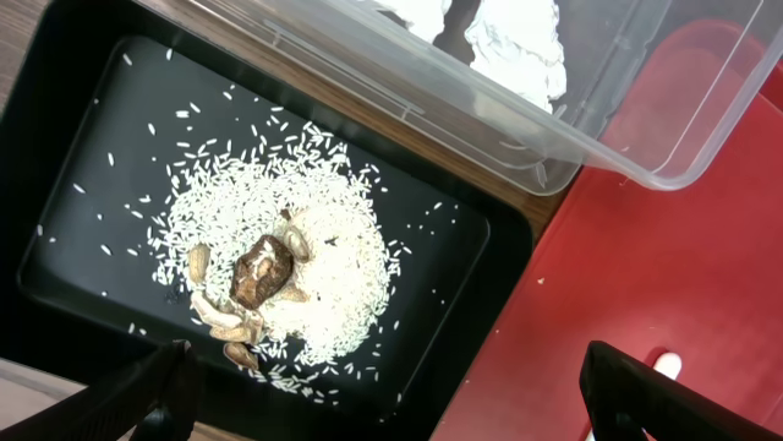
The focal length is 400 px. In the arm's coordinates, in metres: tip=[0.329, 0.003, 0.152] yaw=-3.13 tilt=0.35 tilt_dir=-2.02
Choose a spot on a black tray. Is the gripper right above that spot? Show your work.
Black tray: pixel (74, 146)
Going straight down, the gripper lands at: (350, 240)
Offset right in the picture ≈ -0.153 m
Offset up in the picture ≈ 0.054 m
Picture right, in the arm's axes = (cos(yaw), sin(yaw)) = (cos(-3.13), sin(-3.13)) = (-1.000, -0.012)
Picture up, in the arm's axes = (-sin(yaw), cos(yaw)) = (0.012, -1.000)
Move = offset right × picture right + offset up × picture up = -0.153 × (-1.000, -0.012) + 0.054 × (0.012, -1.000) = (0.154, -0.052) m
Target = tip + move = (0.329, 0.003) + (0.154, -0.052) = (0.483, -0.049) m
Length of the move = √(0.154² + (-0.052)²) = 0.163 m
Lined up (within 0.02 m)? 0.163 ≥ 0.02, so no
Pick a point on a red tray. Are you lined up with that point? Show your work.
Red tray: pixel (685, 282)
Going straight down, the gripper lands at: (350, 240)
Offset right in the picture ≈ 0.256 m
Offset up in the picture ≈ -0.039 m
Picture right, in the arm's axes = (cos(yaw), sin(yaw)) = (cos(-3.13), sin(-3.13)) = (-1.000, -0.012)
Picture up, in the arm's axes = (-sin(yaw), cos(yaw)) = (0.012, -1.000)
Move = offset right × picture right + offset up × picture up = 0.256 × (-1.000, -0.012) + (-0.039) × (0.012, -1.000) = (-0.256, 0.036) m
Target = tip + move = (0.329, 0.003) + (-0.256, 0.036) = (0.073, 0.039) m
Length of the move = √((-0.256)² + 0.036²) = 0.259 m
Lined up (within 0.02 m)? 0.259 ≥ 0.02, so no
